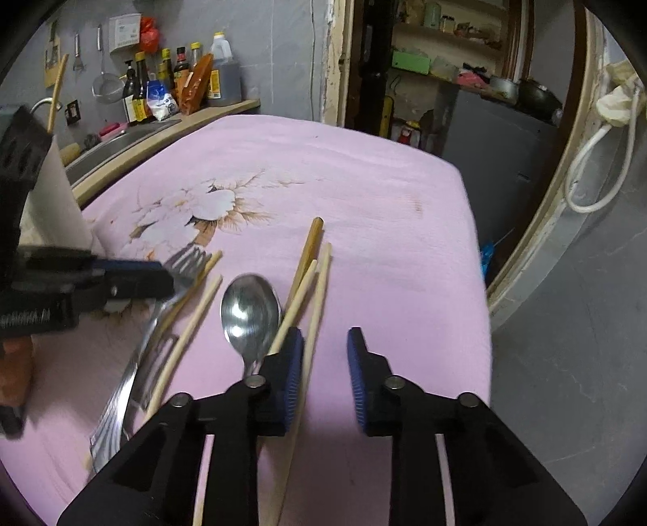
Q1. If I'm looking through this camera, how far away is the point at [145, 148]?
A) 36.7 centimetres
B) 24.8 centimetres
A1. A

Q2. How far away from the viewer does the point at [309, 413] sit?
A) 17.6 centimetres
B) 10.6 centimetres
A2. B

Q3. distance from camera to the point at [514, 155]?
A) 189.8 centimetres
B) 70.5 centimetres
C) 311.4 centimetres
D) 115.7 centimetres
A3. B

